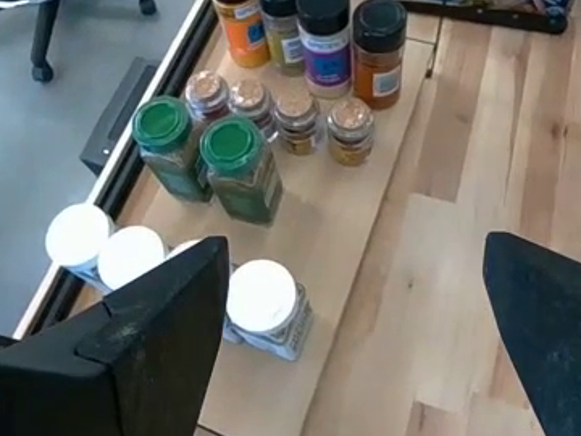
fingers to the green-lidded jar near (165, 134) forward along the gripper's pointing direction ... 27.3cm
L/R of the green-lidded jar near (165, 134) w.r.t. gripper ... Left
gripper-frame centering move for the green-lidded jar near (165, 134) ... Left by 11.3cm, then down by 5.5cm
